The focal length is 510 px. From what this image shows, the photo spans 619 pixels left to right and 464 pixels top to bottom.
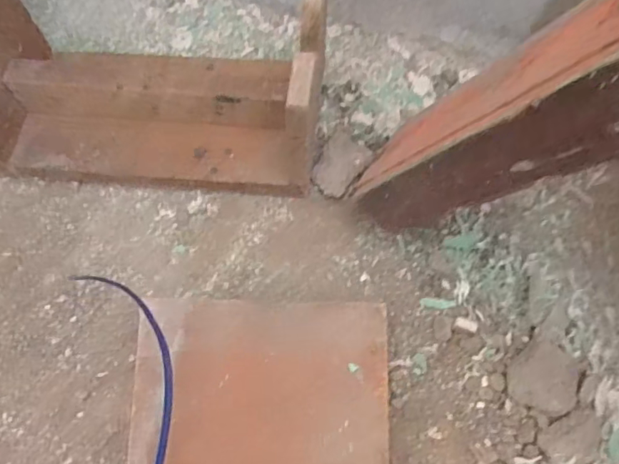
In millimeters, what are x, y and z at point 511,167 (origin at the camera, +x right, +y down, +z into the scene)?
(127, -40, 326)

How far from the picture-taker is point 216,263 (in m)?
0.522

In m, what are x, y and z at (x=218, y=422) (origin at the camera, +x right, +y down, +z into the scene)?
(-0.078, 0.163, 0.421)

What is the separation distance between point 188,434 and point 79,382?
0.136m

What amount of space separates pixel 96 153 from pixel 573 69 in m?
0.462

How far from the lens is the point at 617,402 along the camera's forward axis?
0.436m

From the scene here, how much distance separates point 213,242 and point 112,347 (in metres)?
0.144

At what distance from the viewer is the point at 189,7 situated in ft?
2.135

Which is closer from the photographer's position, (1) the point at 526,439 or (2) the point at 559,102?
(2) the point at 559,102

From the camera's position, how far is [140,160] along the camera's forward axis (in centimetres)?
54.9

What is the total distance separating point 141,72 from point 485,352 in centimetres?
44.2

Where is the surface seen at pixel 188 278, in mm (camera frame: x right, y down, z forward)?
(-125, 48, 516)

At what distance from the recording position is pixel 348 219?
53.6 cm

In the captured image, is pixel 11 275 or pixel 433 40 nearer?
pixel 11 275

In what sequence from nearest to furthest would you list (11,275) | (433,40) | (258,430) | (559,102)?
(559,102), (258,430), (11,275), (433,40)

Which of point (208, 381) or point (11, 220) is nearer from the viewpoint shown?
point (208, 381)

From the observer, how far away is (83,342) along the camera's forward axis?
0.492m

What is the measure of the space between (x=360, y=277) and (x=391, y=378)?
102mm

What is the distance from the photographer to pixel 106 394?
0.469 meters

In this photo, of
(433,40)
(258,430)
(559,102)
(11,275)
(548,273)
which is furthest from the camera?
(433,40)

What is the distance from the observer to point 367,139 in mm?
563

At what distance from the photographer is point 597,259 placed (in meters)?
0.510

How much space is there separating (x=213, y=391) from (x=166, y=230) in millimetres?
191
